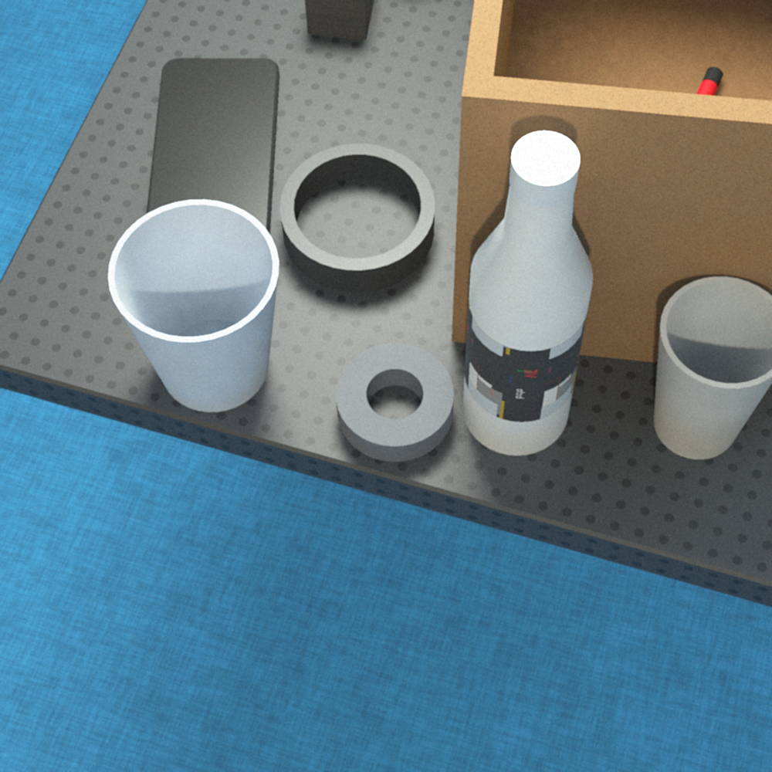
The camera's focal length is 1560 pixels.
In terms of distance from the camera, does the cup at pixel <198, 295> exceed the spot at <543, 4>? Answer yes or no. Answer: No
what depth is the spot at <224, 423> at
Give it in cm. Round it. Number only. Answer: 89
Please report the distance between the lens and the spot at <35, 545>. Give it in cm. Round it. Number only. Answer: 173
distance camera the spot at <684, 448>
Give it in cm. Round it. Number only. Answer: 86
